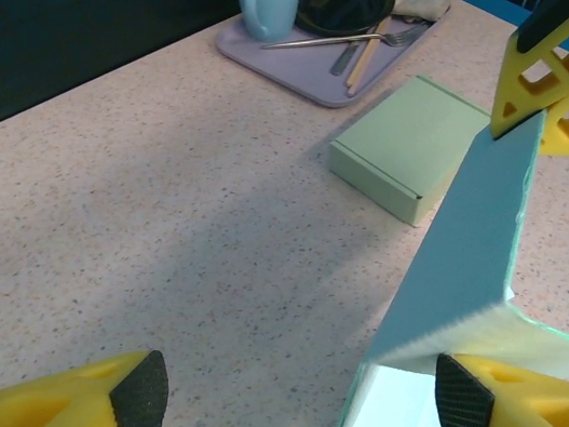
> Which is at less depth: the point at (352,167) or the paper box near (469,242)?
The paper box near (469,242) is closest.
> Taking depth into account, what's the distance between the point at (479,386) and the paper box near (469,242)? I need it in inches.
It's about 1.7 inches.
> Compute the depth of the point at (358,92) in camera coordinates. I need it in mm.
Its depth is about 512 millimeters.
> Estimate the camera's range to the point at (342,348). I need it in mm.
Close to 336 millimeters.
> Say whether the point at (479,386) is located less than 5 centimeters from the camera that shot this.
no
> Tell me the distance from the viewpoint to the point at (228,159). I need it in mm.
Close to 455 millimeters.
